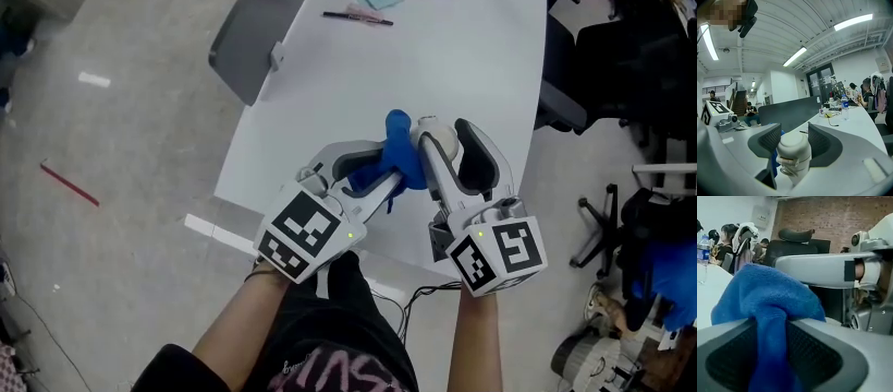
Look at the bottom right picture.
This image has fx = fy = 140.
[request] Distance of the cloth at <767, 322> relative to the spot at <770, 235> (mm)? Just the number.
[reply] 4440
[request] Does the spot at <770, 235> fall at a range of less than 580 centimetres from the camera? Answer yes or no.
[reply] yes
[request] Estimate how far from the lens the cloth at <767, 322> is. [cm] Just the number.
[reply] 9.9
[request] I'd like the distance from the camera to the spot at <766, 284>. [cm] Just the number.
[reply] 9.9
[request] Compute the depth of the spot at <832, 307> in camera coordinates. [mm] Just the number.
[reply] 197
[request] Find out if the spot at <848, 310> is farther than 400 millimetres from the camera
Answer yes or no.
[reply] no
